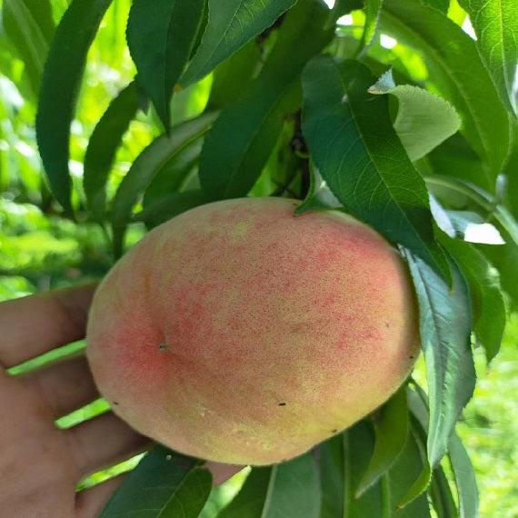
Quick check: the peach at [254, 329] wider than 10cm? No
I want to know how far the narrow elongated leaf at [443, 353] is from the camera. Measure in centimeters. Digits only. 27.5
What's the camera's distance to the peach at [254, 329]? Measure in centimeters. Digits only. 26.5
